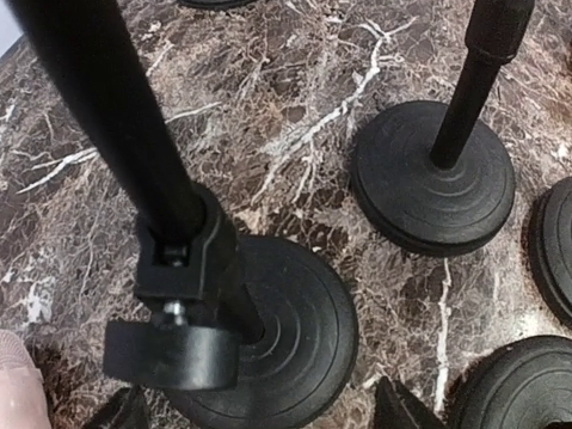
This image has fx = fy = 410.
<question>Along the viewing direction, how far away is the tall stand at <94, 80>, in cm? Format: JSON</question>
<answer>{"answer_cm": 4.3}</answer>
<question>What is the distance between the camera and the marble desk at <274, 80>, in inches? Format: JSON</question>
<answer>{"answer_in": 11.7}</answer>
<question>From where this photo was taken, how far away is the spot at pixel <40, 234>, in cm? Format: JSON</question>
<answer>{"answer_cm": 24.9}</answer>
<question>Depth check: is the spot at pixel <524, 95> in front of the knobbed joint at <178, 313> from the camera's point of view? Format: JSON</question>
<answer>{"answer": false}</answer>
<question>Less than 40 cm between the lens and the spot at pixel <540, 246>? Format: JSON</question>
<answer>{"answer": true}</answer>
